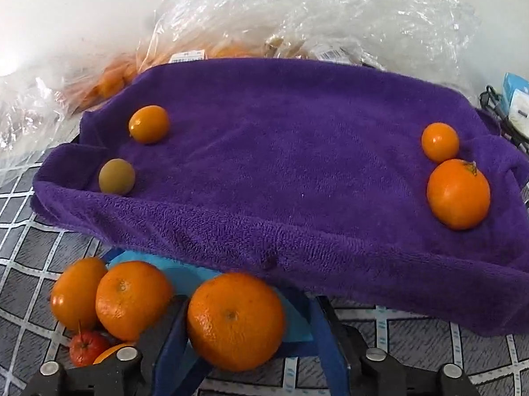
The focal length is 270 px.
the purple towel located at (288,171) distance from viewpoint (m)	0.170
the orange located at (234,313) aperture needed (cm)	3.8
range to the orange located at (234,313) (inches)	3.8
